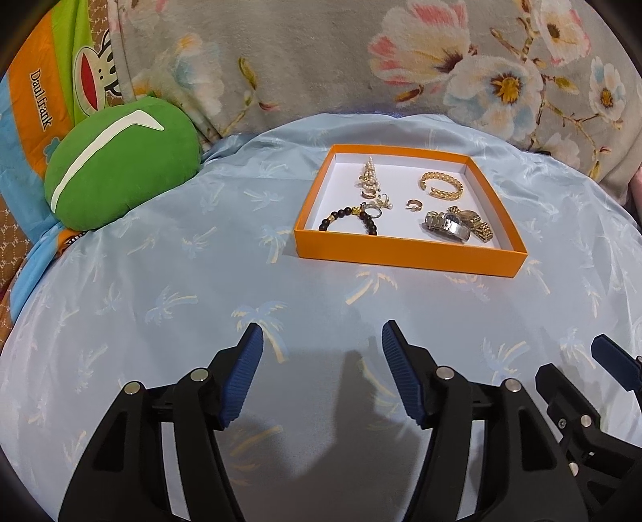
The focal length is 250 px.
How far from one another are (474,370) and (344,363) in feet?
0.281

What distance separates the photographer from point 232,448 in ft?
0.327

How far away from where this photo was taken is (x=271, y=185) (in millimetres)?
308

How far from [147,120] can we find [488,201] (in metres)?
0.570

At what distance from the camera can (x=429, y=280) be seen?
18.4cm

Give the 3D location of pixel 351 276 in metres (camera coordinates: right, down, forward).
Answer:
(0.024, 0.012, 0.194)

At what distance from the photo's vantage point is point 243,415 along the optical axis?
115 millimetres

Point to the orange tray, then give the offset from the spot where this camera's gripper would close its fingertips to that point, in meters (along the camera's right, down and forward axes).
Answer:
(405, 252), offset (0.067, -0.041, 0.055)

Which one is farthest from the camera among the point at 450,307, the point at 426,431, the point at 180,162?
the point at 180,162

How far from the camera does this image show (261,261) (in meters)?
0.212

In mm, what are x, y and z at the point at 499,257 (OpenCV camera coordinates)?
(149, -2, 167)

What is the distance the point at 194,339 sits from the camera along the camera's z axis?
154mm

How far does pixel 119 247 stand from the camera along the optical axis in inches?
9.70

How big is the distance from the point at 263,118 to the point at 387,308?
42.1 cm

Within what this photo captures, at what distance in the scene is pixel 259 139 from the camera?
406mm

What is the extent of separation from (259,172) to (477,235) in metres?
0.298

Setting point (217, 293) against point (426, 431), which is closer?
point (426, 431)

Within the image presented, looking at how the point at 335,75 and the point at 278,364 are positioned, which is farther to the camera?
the point at 335,75
